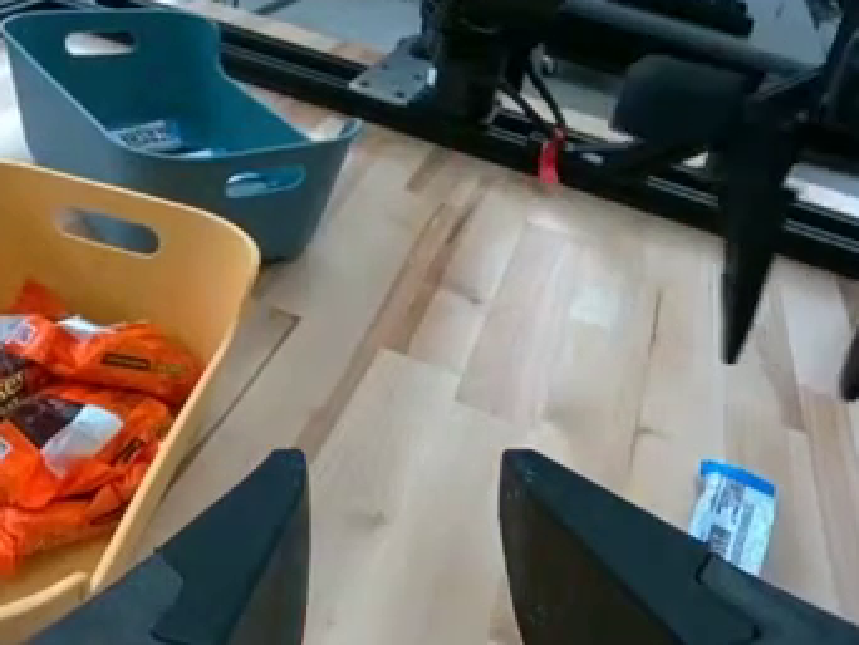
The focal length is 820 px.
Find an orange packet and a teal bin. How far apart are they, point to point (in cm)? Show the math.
Orange packet: at (84, 430), depth ≈ 27.7 cm
Teal bin: at (139, 119), depth ≈ 55.3 cm
Offset across the image ≈ 18.8 cm
Depth offset = 55.3 - 27.7 = 27.6 cm
Distance = √(offset across the image² + depth offset²) = √(18.8² + 27.6²) = 33.4 cm
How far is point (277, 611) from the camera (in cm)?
7.9
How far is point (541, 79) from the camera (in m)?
0.630
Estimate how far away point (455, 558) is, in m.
0.317
